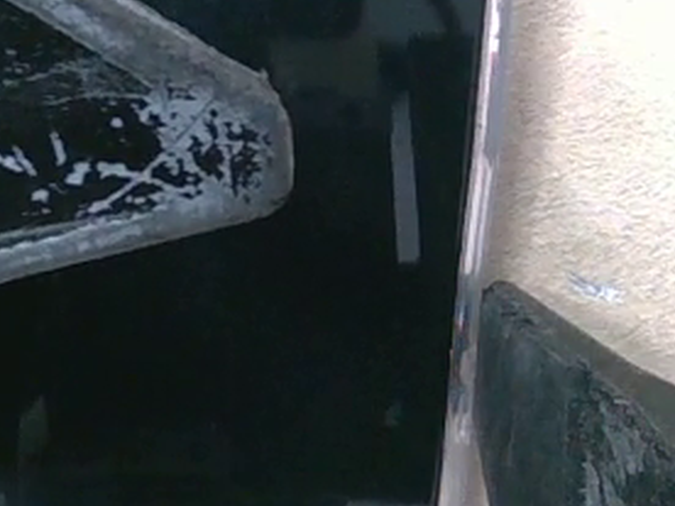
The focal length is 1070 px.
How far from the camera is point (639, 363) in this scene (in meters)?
0.147

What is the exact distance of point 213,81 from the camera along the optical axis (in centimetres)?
9.4

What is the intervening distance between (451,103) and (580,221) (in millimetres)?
26

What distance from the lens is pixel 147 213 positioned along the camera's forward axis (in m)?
0.097

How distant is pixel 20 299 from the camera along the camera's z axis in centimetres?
13.7

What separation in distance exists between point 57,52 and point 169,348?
61 mm

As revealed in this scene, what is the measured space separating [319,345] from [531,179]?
0.037 m

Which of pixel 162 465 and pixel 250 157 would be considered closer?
pixel 250 157

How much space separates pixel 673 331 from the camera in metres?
0.145

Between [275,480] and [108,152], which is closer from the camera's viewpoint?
[108,152]

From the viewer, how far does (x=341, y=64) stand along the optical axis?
133 millimetres

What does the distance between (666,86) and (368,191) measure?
40 millimetres

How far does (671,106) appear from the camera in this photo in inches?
5.52

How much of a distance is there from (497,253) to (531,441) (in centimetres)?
3.6

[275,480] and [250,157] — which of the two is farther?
[275,480]

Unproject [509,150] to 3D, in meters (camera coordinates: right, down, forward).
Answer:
(0.023, -0.014, 0.150)

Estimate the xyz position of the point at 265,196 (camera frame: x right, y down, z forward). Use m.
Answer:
(-0.007, -0.005, 0.101)

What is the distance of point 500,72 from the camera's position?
0.136 meters

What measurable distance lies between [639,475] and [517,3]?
0.244 ft

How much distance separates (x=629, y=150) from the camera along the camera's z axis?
0.470 ft

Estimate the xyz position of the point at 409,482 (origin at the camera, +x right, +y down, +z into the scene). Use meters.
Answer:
(0.009, 0.031, 0.148)
